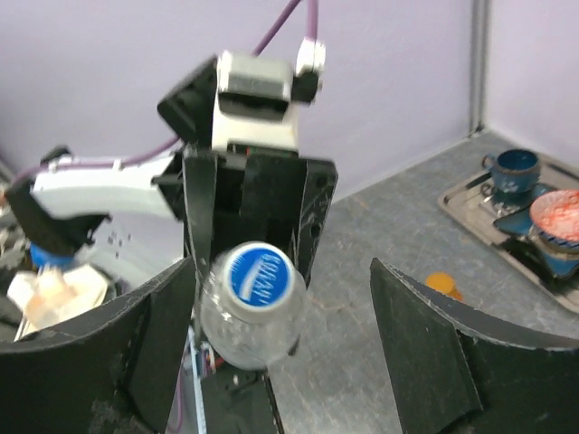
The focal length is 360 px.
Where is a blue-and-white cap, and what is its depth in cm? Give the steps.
Location: (260, 271)
Endpoints: (259, 242), (259, 322)
Size in the image = 322 - 242 = 80 px
Physical size: about 3.4 cm
Depth = focal length * physical size / size in the image = 360 * 3.4 / 80 = 15.3 cm
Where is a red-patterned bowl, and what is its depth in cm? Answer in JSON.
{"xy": [554, 210], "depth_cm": 61.4}
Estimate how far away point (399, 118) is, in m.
0.87
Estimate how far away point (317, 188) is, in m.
0.23
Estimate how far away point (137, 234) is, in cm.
84.6
